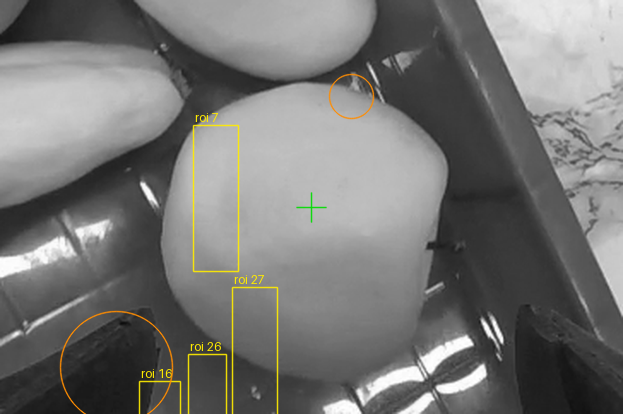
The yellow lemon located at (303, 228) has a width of 0.065 m.
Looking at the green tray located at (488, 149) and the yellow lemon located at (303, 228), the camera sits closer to the yellow lemon.
